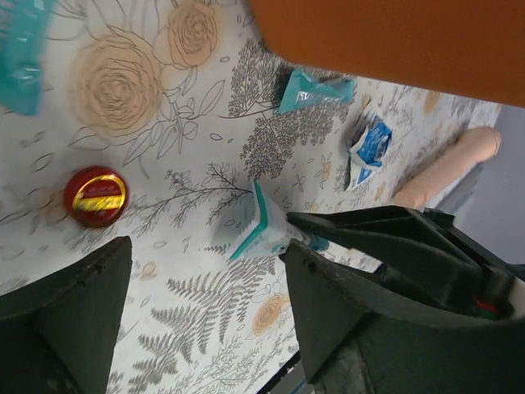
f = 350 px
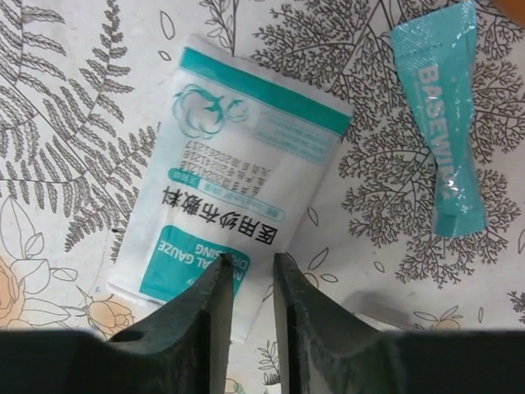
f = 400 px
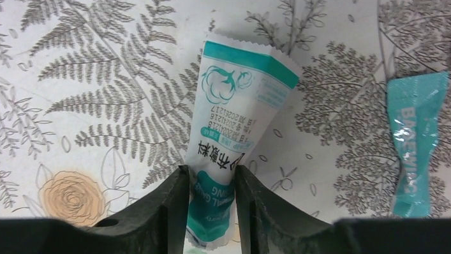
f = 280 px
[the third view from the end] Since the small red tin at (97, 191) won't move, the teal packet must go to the right in the image to meet it.
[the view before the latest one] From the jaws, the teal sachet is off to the right as seen in the photo.
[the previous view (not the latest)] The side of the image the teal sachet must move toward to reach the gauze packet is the left.
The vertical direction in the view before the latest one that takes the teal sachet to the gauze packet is down.
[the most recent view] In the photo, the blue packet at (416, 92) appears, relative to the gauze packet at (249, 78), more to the right.
